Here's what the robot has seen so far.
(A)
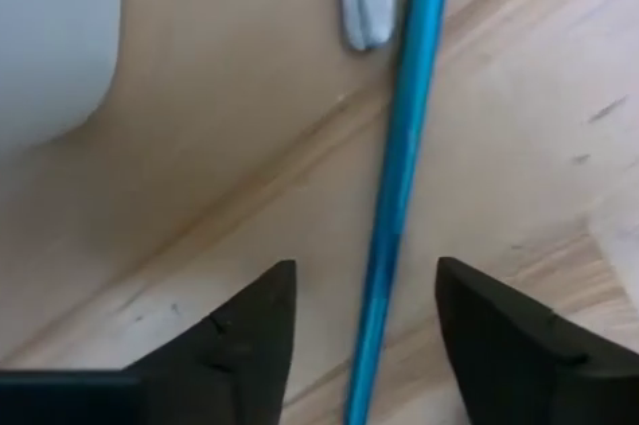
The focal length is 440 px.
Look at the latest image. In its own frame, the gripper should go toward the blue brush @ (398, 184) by 1 cm right and 2 cm up.
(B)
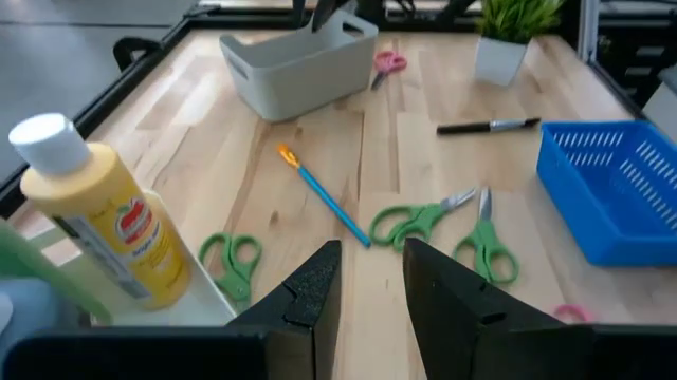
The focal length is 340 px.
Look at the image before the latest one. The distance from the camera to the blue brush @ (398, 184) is 10 cm.
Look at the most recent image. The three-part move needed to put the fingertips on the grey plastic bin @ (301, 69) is 6 cm left, 6 cm up and 35 cm forward.
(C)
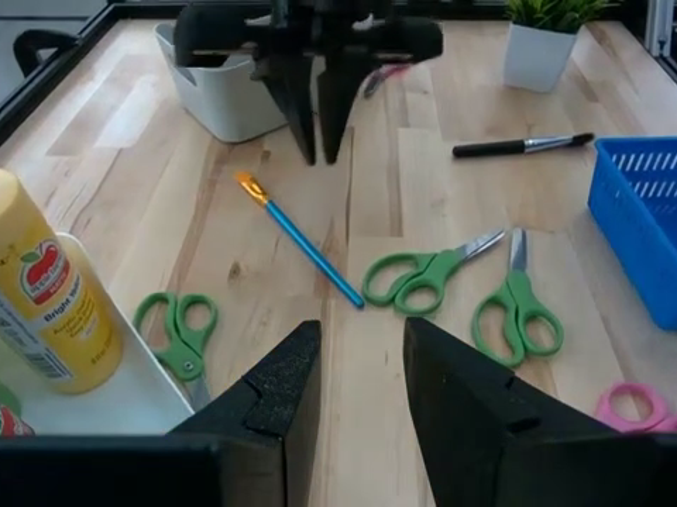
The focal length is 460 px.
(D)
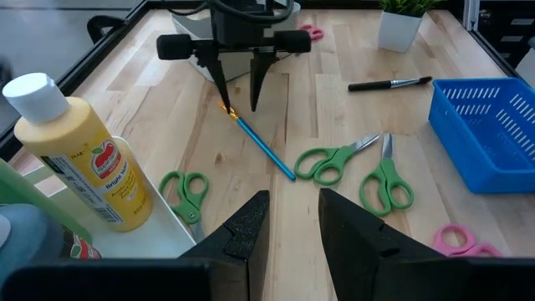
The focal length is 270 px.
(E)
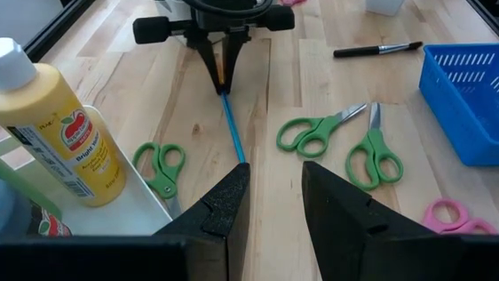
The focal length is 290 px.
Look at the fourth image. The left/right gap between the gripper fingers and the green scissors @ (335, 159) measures 7 cm right.
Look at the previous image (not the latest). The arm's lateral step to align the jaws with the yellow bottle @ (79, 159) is 15 cm left.
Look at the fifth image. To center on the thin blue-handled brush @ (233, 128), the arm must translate left.
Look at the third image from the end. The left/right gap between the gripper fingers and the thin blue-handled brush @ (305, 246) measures 2 cm left.
